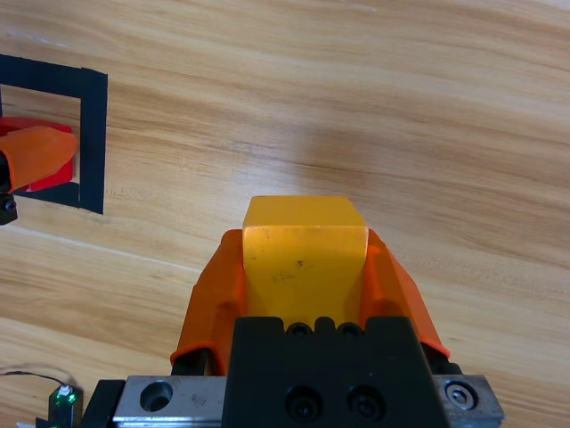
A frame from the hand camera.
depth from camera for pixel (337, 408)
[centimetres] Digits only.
6.0
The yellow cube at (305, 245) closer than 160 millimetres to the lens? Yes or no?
yes
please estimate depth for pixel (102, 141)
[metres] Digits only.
0.251
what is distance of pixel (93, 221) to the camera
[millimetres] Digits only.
271
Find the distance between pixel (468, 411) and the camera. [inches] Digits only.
2.8
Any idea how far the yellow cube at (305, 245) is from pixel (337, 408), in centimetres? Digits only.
6.1
